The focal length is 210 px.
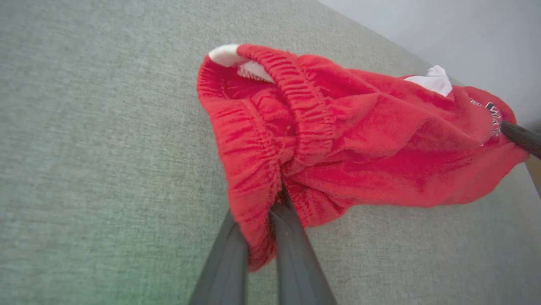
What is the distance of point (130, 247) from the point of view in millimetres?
88

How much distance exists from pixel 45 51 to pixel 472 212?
37.2 cm

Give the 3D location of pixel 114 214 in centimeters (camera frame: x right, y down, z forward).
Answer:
(-6.8, 2.3, 8.9)

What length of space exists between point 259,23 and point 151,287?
7.90 inches

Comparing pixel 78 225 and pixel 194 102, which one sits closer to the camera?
pixel 78 225

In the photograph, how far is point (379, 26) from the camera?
16.81 inches

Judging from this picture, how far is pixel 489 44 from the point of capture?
0.44 meters

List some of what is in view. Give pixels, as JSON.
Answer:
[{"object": "red elastic", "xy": [262, 170]}]

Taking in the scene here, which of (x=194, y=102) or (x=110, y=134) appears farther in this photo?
(x=194, y=102)

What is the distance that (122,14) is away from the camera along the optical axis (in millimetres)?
127

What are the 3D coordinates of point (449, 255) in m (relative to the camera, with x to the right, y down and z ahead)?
(0.157, 0.081, 0.173)

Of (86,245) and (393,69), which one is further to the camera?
(393,69)

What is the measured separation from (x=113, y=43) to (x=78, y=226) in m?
0.10

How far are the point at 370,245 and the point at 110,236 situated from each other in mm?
150

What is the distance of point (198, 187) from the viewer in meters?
0.11

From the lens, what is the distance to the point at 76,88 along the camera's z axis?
0.10 metres

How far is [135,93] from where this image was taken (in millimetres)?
111

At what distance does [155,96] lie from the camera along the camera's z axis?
114 mm
